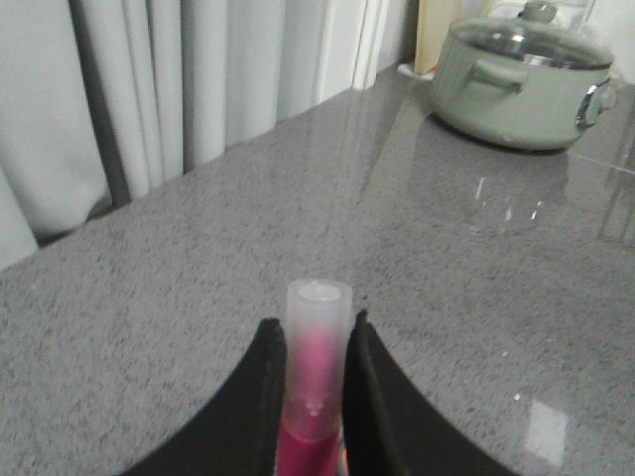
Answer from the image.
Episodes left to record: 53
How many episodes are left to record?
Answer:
53 episodes
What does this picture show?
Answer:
A gripper with dark fingers is around a pink and whitish object above a speckled grey surface, with a pale green lidded pot and a light-coloured curtain or fabric in the background.
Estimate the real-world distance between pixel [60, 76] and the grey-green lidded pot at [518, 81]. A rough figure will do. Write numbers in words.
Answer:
five hundred twenty-nine millimetres
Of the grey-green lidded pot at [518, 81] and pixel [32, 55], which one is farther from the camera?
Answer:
the grey-green lidded pot at [518, 81]
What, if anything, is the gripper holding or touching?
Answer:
It appears to be holding an upright pink object with a whitish top.
